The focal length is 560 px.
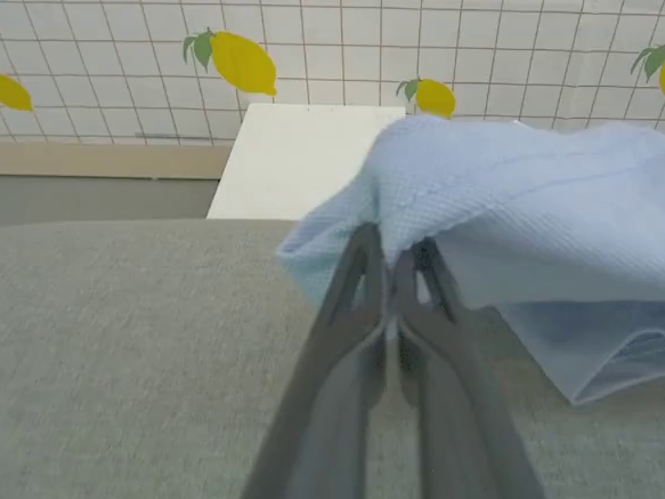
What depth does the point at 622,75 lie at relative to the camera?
0.702 meters

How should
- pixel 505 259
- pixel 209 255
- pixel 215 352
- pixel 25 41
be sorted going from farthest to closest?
pixel 25 41 → pixel 209 255 → pixel 215 352 → pixel 505 259

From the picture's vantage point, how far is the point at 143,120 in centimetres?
81.7

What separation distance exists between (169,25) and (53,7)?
0.147m

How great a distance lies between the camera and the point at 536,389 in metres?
0.214

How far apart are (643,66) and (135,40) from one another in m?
0.668

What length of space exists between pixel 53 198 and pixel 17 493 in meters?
0.781

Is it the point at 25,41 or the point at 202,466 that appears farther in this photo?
the point at 25,41

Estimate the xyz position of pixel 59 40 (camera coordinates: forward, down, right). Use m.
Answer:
(0.733, -0.276, -0.359)

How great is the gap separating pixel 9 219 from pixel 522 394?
868mm

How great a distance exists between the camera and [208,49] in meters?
0.725

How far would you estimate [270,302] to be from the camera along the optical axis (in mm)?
260

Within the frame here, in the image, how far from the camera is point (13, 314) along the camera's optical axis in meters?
0.269

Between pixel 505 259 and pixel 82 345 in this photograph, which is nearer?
pixel 505 259

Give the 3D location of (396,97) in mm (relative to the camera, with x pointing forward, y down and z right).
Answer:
(753, -210, 87)

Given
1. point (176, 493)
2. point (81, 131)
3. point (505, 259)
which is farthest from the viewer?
point (81, 131)

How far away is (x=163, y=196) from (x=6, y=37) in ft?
0.978

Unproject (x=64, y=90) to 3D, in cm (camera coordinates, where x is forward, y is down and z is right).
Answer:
(78.9, -22.4, -37.7)

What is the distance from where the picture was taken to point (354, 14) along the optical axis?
0.674 metres

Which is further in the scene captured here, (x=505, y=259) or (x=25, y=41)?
(x=25, y=41)

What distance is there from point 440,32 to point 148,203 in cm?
50.2

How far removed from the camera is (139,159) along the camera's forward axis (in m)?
0.872

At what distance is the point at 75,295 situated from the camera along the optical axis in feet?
0.899
